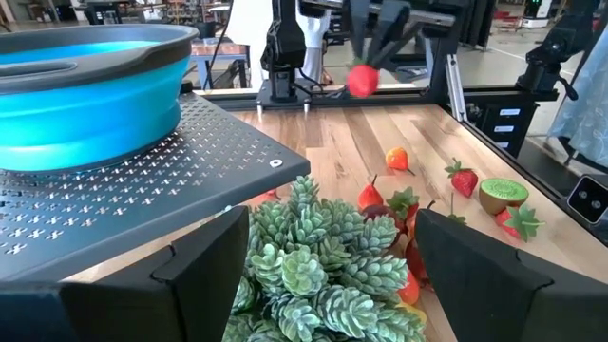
In its own frame, the gripper should go toward the blue bowl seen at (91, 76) by 4.7 in to the left and 1.9 in up.
From the end effector fingertips to the plant seen at (321, 280) it is 1.7 in.
The remaining forward travel before the fingers are even with the blue bowl is 2.6 in.
Distance from the fingertips to the strawberry seen at (463, 176): 14.6 in.
